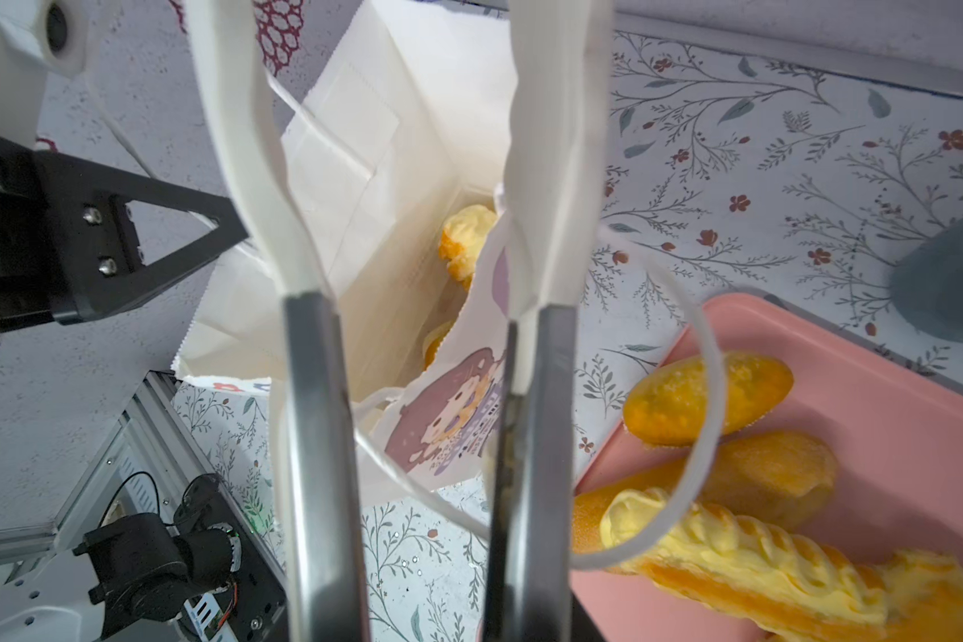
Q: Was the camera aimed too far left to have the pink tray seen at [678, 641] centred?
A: Yes
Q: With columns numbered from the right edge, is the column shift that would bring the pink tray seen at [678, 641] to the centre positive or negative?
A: Positive
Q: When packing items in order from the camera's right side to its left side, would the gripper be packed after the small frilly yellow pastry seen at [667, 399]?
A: Yes
